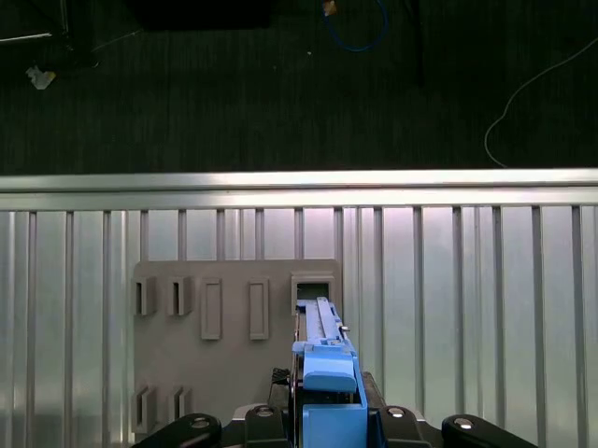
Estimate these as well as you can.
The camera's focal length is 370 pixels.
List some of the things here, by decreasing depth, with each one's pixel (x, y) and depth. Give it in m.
crumpled white paper: [40, 79]; 1.214 m
gray plastic board: [210, 336]; 0.355 m

